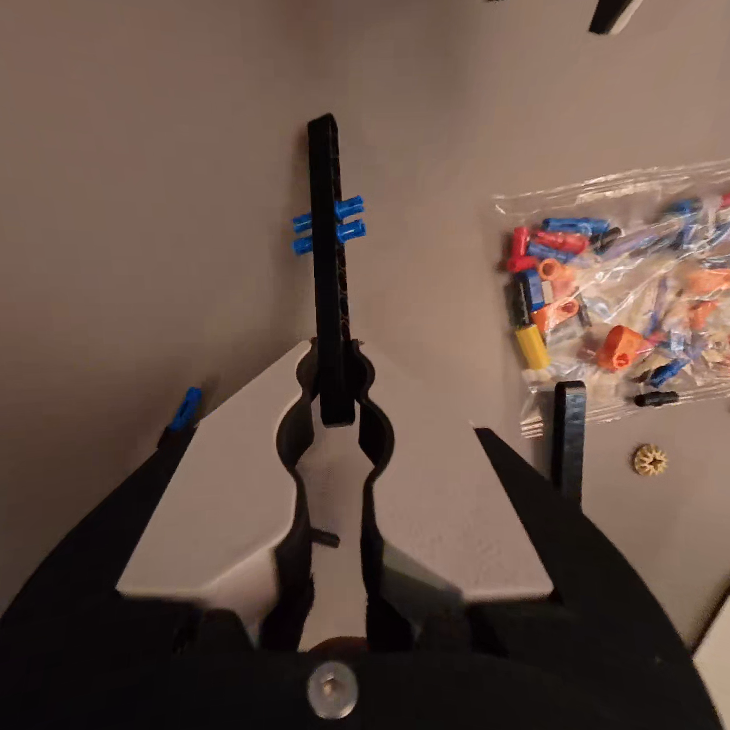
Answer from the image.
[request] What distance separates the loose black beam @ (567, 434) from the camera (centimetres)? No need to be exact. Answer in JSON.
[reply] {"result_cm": 16}
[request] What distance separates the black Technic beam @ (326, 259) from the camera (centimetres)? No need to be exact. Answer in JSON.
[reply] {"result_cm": 14}
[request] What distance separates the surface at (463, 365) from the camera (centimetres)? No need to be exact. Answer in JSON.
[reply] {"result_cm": 17}
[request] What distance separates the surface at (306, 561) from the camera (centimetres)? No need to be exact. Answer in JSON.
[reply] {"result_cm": 7}
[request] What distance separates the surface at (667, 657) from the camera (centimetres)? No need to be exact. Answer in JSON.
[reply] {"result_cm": 6}
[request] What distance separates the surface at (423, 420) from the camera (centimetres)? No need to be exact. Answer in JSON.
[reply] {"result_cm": 10}
